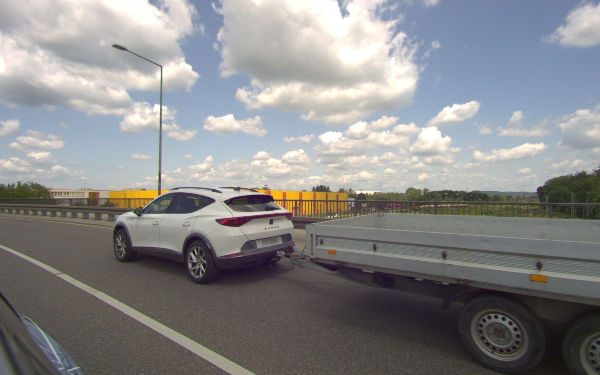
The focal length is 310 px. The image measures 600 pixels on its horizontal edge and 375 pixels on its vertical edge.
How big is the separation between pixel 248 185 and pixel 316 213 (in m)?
1.26

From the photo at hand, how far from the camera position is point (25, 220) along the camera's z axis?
17833 mm

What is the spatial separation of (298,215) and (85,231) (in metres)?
11.4

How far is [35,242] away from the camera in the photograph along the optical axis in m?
9.47

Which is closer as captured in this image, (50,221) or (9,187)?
(50,221)

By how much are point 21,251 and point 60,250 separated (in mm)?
953

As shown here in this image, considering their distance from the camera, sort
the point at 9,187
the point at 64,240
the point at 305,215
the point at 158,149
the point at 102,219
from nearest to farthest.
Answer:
the point at 305,215 → the point at 64,240 → the point at 102,219 → the point at 158,149 → the point at 9,187

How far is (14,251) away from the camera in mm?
7988

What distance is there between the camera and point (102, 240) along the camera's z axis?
31.8 ft

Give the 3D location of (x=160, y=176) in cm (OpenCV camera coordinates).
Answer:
(-766, -57, 1769)

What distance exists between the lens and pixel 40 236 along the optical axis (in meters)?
10.7

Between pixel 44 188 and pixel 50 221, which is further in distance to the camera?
pixel 44 188

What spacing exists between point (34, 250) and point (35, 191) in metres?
74.3

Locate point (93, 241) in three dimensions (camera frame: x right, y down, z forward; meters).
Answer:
(-6.10, 1.61, 9.42)

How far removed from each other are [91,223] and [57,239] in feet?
15.7

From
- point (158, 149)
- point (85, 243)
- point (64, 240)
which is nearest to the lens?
point (85, 243)

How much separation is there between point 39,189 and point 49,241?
7510cm

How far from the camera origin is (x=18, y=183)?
6631 cm

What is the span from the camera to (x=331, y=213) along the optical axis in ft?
15.5

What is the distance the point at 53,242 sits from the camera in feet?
31.0

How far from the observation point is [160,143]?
1779 cm

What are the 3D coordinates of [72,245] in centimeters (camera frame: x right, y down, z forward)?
(-624, 161, 875)

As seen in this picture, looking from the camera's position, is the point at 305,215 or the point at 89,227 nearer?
the point at 305,215
